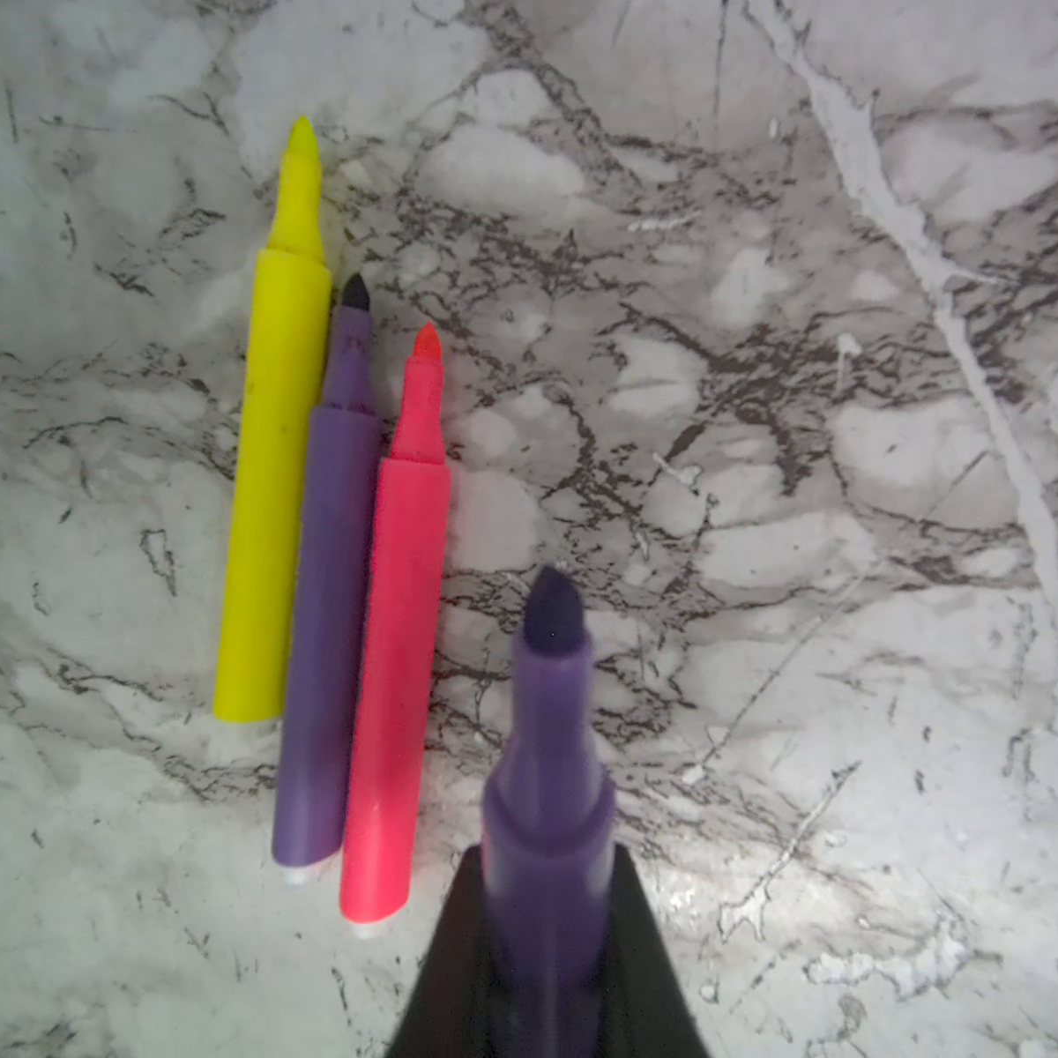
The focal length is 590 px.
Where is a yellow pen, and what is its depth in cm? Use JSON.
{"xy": [273, 440], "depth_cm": 12.4}
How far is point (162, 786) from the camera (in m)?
0.151
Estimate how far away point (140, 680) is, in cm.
15.0
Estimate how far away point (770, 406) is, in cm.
11.7
